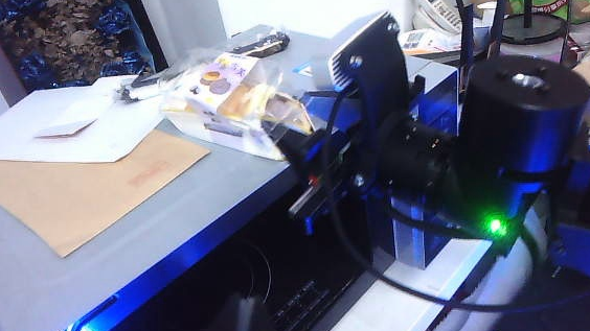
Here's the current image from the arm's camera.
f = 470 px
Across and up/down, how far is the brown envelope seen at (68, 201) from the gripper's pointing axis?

17.7 cm left / 17.5 cm down

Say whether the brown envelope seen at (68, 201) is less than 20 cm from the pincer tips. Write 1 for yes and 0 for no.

0

